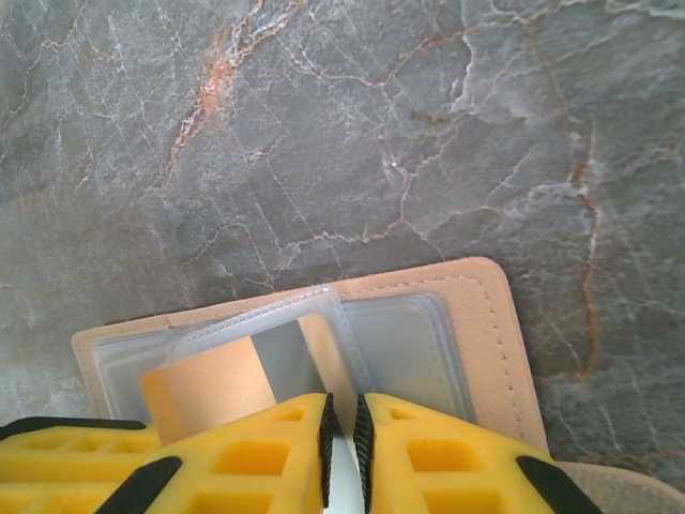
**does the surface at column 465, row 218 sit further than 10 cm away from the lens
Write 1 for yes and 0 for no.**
0

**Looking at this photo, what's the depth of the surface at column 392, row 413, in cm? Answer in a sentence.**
Measured from the camera, the surface at column 392, row 413 is 7.9 cm away.

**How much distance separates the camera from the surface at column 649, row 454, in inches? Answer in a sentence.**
The surface at column 649, row 454 has a depth from the camera of 2.7 in.

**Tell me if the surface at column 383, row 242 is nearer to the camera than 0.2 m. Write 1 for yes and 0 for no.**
1

